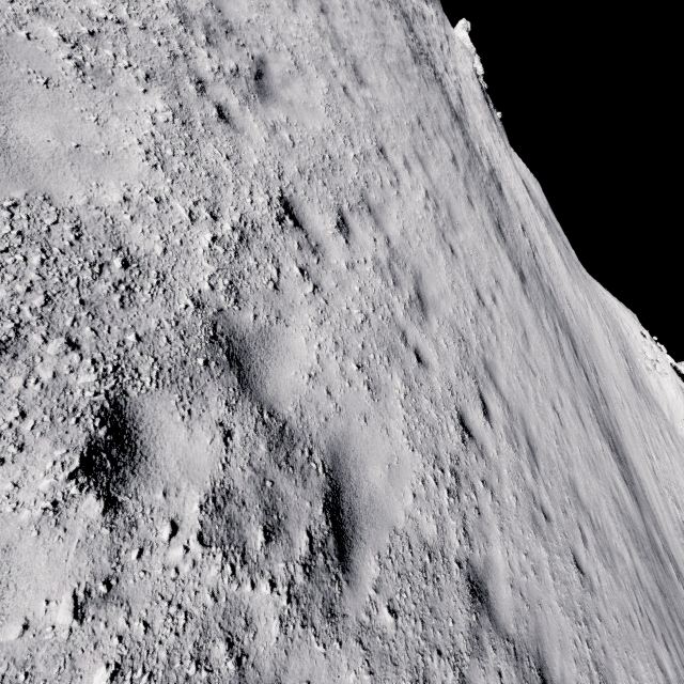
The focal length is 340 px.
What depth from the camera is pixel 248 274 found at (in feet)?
11.4

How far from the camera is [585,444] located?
35.0 ft

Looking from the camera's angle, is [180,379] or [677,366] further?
[677,366]

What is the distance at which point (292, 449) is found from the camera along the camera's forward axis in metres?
3.04

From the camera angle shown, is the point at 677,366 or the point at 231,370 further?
the point at 677,366

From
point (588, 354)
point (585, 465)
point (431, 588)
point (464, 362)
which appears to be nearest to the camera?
point (431, 588)

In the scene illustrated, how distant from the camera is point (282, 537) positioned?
264cm

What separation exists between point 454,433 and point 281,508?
10.7 feet

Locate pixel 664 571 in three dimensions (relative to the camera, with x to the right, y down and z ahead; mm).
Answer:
(11741, 8353, 12461)

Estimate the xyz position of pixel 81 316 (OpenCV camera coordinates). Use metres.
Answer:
(-1.73, -0.17, 2.28)

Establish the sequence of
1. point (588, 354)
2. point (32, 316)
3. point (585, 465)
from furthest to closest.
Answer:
point (588, 354) > point (585, 465) > point (32, 316)

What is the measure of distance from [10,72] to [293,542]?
4.19 metres

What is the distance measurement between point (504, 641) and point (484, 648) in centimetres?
52

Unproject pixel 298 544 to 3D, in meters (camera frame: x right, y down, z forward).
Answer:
(-0.34, 1.61, 2.71)

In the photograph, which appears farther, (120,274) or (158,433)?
(120,274)

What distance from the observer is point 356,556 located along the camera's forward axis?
306 centimetres

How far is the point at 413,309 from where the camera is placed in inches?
226

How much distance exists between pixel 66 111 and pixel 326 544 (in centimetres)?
415

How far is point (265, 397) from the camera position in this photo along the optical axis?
307cm

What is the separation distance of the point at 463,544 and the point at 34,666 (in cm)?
411

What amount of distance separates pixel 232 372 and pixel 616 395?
26352 mm

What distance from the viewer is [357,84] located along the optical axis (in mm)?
7719

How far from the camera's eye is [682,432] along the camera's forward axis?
117 ft
